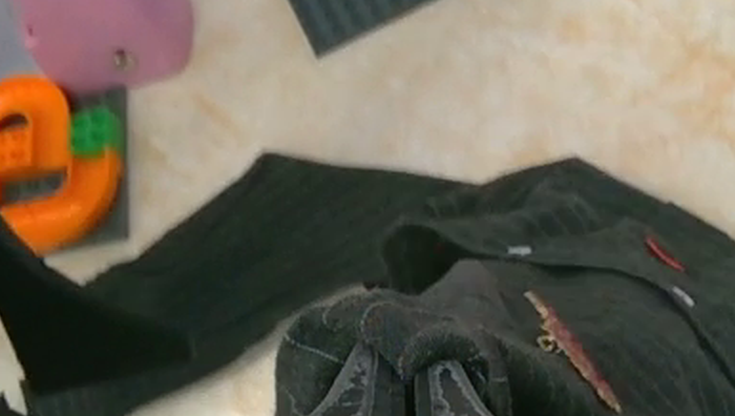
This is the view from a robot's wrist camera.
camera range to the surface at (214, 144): 24.6 inches
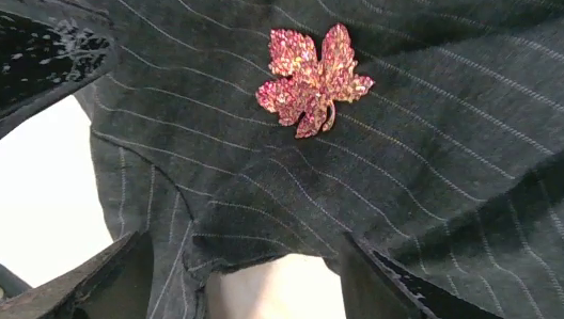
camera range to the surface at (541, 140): 5.6 inches
